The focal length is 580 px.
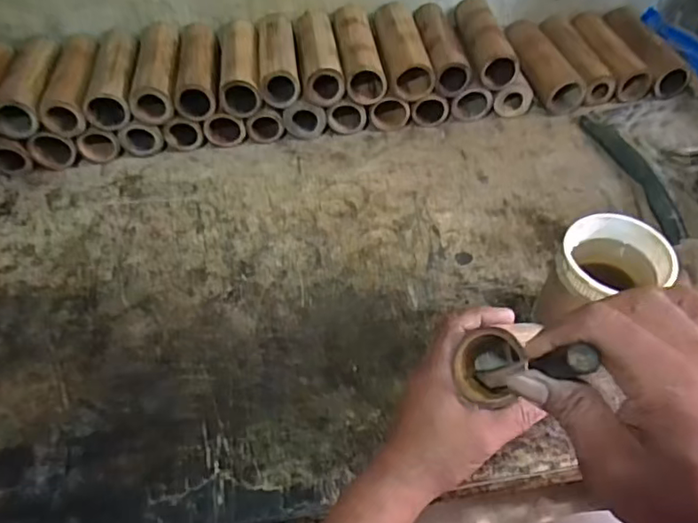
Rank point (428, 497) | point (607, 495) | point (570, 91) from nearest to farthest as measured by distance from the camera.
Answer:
point (607, 495) < point (428, 497) < point (570, 91)

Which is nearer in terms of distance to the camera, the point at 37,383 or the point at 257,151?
the point at 37,383

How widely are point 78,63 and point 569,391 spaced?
0.790 m

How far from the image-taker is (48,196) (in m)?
0.773

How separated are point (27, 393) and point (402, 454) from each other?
41.2 cm

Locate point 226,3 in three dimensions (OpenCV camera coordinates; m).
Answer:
(-0.174, -0.368, 0.852)

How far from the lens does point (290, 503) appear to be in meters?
0.500

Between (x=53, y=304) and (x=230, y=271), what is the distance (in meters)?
0.196

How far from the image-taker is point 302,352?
0.594 metres

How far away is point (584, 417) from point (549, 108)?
2.214 ft

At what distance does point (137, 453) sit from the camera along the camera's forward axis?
54.3 centimetres

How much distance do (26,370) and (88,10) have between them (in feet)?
1.708

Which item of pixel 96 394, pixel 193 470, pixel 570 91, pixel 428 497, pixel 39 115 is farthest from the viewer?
pixel 570 91

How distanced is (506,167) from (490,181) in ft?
0.122

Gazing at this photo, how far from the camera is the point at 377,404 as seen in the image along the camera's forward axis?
1.824ft

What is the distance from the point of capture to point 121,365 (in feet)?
1.984

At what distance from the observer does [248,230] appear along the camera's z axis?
28.13 inches

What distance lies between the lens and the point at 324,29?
2.728 ft

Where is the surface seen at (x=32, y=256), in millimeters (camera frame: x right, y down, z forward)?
(-376, -5, 708)

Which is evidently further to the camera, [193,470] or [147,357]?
[147,357]

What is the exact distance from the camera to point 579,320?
0.809 feet

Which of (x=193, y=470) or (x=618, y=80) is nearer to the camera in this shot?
(x=193, y=470)

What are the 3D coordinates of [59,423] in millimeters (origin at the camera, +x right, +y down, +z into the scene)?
(-280, 158, 571)
